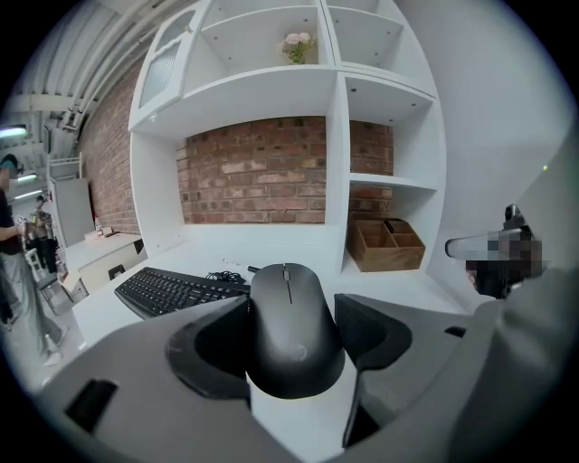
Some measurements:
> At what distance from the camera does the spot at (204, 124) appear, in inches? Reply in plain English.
From where the picture was taken, the spot at (204, 124) is about 16.1in away.
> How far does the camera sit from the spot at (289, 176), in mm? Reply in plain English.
The distance between the lens and the spot at (289, 176) is 571mm.
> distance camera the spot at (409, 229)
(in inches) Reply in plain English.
From the lens, the spot at (409, 229) is about 14.2in away.
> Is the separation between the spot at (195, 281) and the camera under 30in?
yes
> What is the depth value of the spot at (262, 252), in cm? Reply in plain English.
From the lens, the spot at (262, 252) is about 48.9cm away.
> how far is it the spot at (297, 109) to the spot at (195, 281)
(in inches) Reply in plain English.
The spot at (195, 281) lies at a distance from the spot at (297, 109) of about 24.1in.
